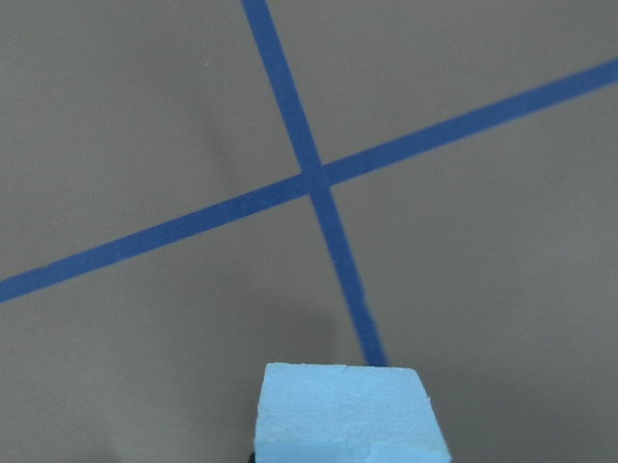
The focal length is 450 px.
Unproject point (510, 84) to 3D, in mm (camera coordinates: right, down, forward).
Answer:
(92, -68, 204)

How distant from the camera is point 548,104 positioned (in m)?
0.206

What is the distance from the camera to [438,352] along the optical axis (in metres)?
0.221

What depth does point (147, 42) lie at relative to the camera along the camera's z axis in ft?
0.653

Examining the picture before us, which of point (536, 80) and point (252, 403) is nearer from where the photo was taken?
point (536, 80)

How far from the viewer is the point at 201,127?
205 mm

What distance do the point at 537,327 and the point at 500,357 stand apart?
0.076 feet

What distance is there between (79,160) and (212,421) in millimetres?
141

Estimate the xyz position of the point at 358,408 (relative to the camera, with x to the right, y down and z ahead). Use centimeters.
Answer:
(1.8, 6.4, 16.5)

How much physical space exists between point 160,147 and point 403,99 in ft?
0.371

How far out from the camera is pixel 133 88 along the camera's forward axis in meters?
0.202

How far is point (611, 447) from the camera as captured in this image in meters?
0.230

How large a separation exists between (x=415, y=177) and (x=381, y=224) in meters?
0.027

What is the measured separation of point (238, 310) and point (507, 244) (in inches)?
5.23

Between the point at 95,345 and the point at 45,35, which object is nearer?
the point at 45,35

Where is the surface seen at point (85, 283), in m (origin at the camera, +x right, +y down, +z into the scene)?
(-0.107, 0.024, 0.214)

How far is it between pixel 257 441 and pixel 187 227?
0.340 ft

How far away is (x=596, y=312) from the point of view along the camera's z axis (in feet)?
0.721

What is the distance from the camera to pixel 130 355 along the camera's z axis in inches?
8.65

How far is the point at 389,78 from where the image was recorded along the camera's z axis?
0.203 m
